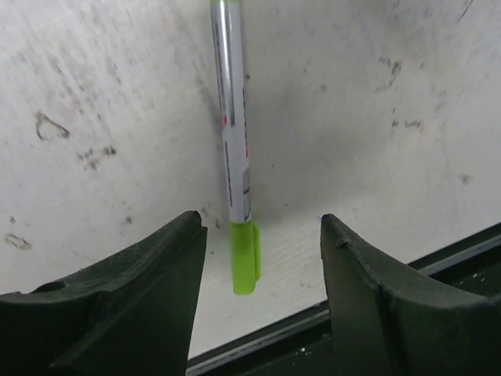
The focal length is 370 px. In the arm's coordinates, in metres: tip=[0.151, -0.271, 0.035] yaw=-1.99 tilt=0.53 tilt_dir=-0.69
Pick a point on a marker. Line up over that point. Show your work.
Marker: at (223, 1)
Going straight down, the gripper lands at: (253, 193)
Error right in the image ~ -0.011 m
Error up in the image ~ 0.083 m
Image right, in the arm's axes = (cos(yaw), sin(yaw)) = (cos(-1.99), sin(-1.99)) = (-0.407, -0.913)
Image up, in the arm's axes = (-sin(yaw), cos(yaw)) = (0.913, -0.407)
Move = error right * image right + error up * image up = -0.011 * (-0.407, -0.913) + 0.083 * (0.913, -0.407) = (0.080, -0.024) m
Goal = tip + move = (0.151, -0.271) + (0.080, -0.024) = (0.231, -0.295) m
Length of the move = sqrt(0.080**2 + (-0.024)**2) = 0.084 m
Lined up before the move (within 0.02 m)? 0.084 >= 0.02, so no
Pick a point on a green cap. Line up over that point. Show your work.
Green cap: at (243, 230)
Going straight down, the gripper lands at: (253, 193)
Error right in the image ~ -0.006 m
Error up in the image ~ -0.017 m
Image right, in the arm's axes = (cos(yaw), sin(yaw)) = (cos(-1.99), sin(-1.99)) = (-0.407, -0.913)
Image up, in the arm's axes = (-sin(yaw), cos(yaw)) = (0.913, -0.407)
Move = error right * image right + error up * image up = -0.006 * (-0.407, -0.913) + (-0.017) * (0.913, -0.407) = (-0.013, 0.012) m
Goal = tip + move = (0.151, -0.271) + (-0.013, 0.012) = (0.138, -0.259) m
Length of the move = sqrt((-0.013)**2 + 0.012**2) = 0.018 m
Lined up before the move (within 0.02 m)? 0.018 < 0.02, so yes
